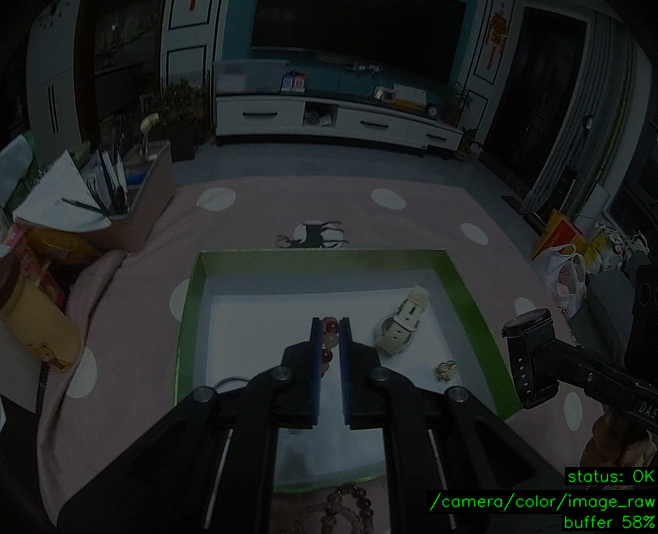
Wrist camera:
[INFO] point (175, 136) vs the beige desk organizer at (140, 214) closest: beige desk organizer at (140, 214)
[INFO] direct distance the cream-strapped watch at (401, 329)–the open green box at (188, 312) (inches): 7.4
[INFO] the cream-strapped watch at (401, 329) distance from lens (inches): 8.7
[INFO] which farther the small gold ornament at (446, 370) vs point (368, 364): small gold ornament at (446, 370)
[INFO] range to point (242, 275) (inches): 9.9
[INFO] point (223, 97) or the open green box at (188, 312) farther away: point (223, 97)
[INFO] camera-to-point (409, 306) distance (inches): 9.2
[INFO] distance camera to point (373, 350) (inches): 3.6
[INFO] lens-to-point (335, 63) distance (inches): 59.5
